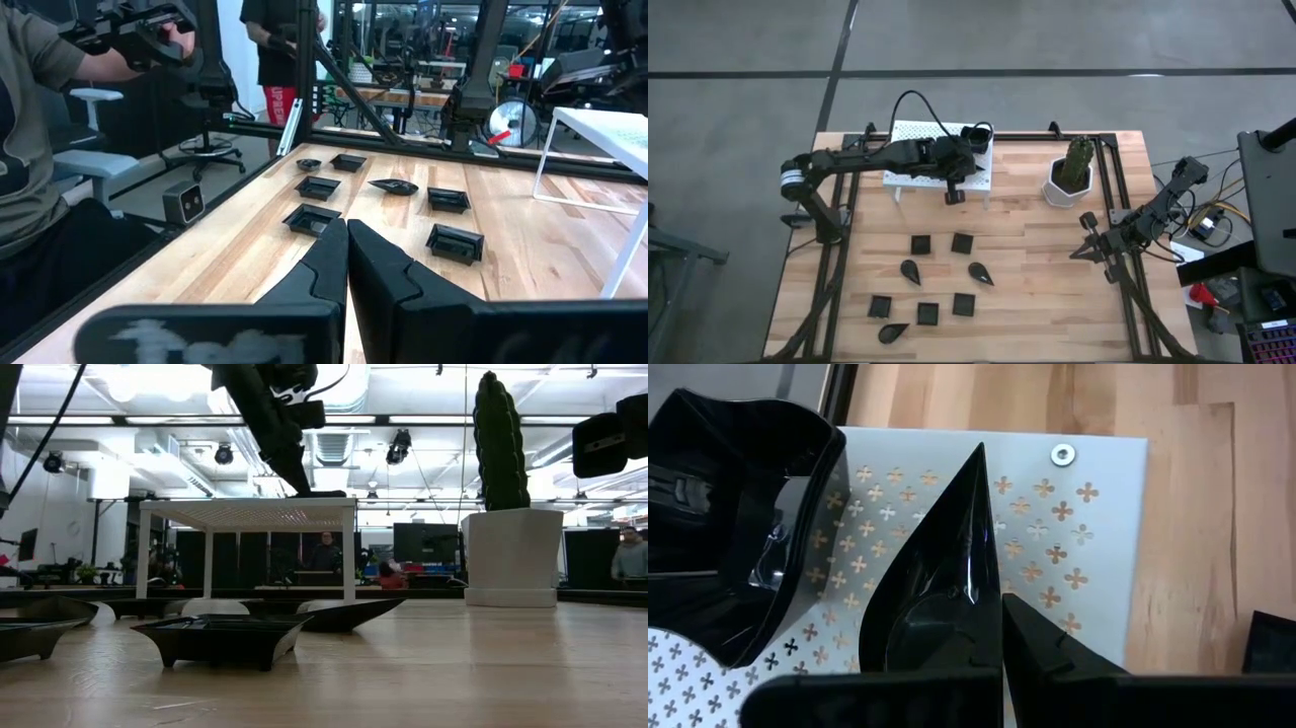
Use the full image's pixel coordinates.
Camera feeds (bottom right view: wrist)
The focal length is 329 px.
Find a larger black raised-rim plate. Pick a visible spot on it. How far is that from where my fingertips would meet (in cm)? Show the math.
Where the fingertips would meet: at (1005, 606), depth ≈ 11.0 cm
Larger black raised-rim plate: at (746, 518), depth ≈ 15.1 cm
Forward = object depth − fingertip depth = 15.1 − 11.0 = 4.1 cm
Right of the fingertips ≈ -11.7 cm
Down from the fingertips ≈ -3.4 cm
Straight-line distance = √(forward² + right² + down²) = √(4.1² + (-11.7)² + (-3.4)²) = 12.9 cm
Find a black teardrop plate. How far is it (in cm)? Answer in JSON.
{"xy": [942, 576], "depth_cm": 11.7}
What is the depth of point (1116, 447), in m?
0.122
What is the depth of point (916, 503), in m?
0.138
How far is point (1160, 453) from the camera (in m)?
0.269
